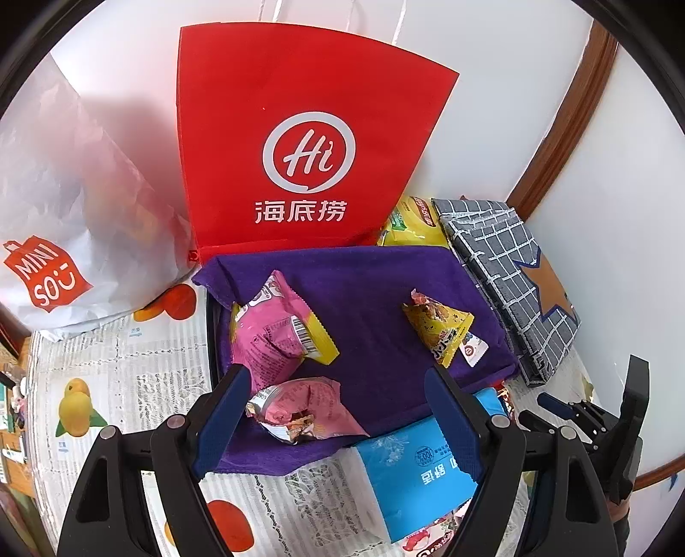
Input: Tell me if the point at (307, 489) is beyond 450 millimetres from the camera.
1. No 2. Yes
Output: 1
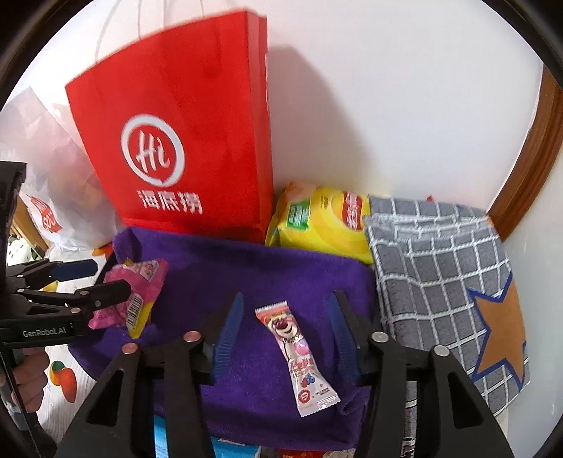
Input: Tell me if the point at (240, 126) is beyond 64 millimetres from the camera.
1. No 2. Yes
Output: 2
